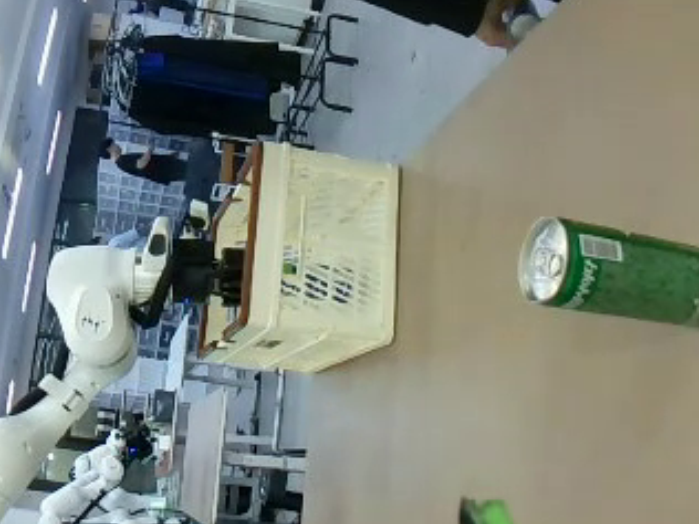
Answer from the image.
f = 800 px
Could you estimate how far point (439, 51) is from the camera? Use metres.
Point (439, 51) sits about 3.430 m away.

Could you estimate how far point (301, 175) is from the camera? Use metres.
Point (301, 175) sits about 1.048 m away.

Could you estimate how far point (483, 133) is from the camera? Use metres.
Point (483, 133) sits about 0.869 m away.

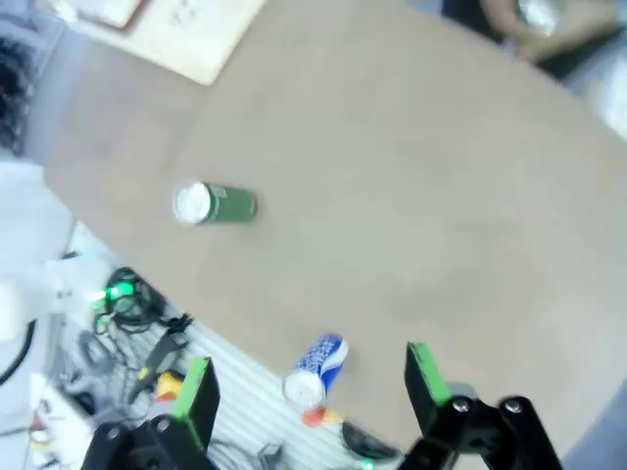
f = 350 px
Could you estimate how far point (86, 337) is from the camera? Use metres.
Point (86, 337) sits about 0.809 m away.

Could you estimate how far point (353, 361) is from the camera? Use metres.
Point (353, 361) sits about 0.487 m away.

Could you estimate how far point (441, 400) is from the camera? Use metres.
Point (441, 400) sits about 0.111 m away.

